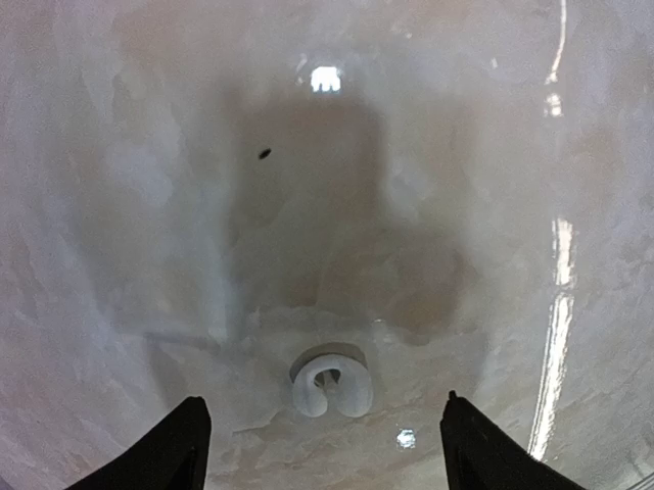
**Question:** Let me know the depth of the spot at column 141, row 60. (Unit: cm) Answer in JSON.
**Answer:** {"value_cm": 8.2}

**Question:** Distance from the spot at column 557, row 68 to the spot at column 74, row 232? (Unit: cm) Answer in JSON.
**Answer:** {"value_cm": 16.7}

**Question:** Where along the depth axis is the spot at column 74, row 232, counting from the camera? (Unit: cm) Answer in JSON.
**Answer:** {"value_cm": 9.8}

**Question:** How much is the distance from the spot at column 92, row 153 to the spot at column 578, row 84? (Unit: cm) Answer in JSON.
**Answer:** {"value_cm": 15.6}

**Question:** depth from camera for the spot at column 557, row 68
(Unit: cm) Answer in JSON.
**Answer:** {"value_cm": 8.2}

